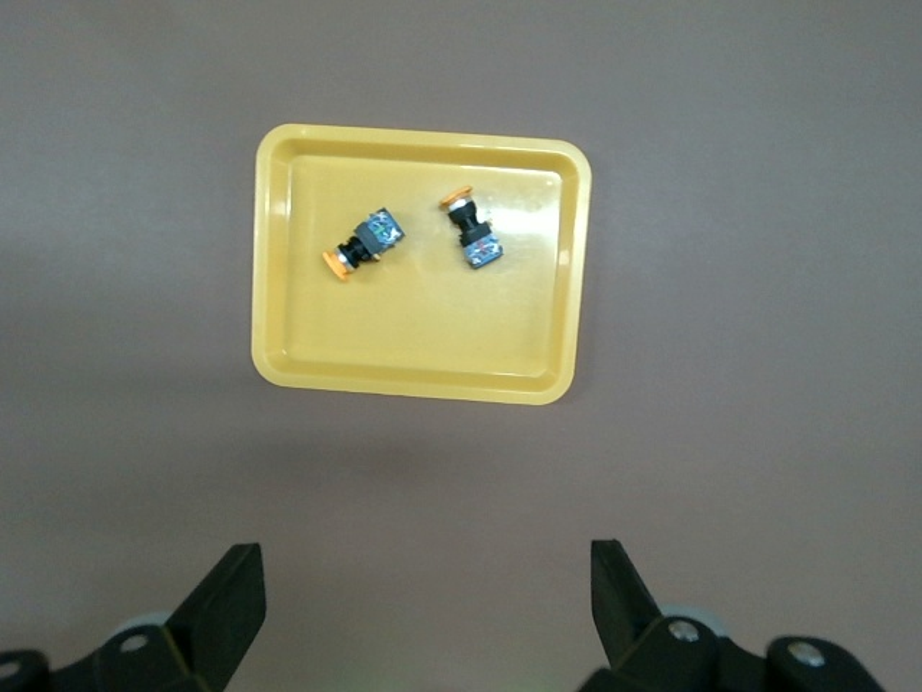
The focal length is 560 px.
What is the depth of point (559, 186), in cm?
57.1
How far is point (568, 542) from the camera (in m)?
0.61
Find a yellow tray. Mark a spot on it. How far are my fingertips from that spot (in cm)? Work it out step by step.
Where the fingertips would meet: pixel (427, 551), depth ≈ 16.4 cm
Yellow tray: pixel (418, 325), depth ≈ 59.4 cm
Forward = object depth − fingertip depth = 59.4 − 16.4 = 43.0 cm
Right of the fingertips ≈ -3.8 cm
Down from the fingertips ≈ -8.4 cm
Total distance = √(forward² + right² + down²) = √(43.0² + (-3.8)² + (-8.4)²) = 44.0 cm
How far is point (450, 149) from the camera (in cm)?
54.9
